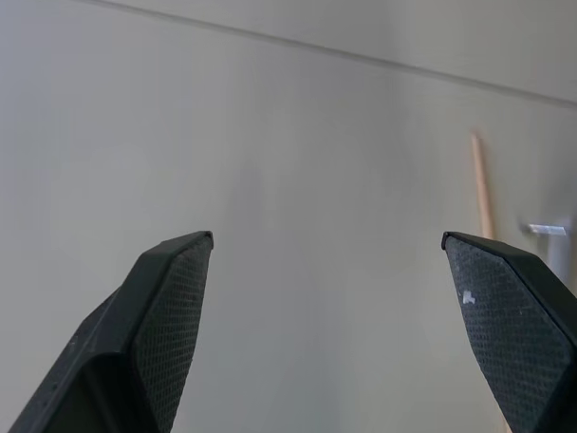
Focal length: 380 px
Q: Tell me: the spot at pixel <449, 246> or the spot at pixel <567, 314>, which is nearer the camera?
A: The spot at pixel <567, 314>.
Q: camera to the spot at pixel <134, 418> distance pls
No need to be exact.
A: 6 cm.
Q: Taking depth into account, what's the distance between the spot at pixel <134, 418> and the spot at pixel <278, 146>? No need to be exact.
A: 15 cm.
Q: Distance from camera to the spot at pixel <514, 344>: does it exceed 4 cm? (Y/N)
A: Y.
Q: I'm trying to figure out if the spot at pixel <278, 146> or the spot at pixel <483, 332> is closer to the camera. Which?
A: The spot at pixel <483, 332>.
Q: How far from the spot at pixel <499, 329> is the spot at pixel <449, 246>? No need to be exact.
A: 3 cm.
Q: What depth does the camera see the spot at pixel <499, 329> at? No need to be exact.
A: 8 cm.
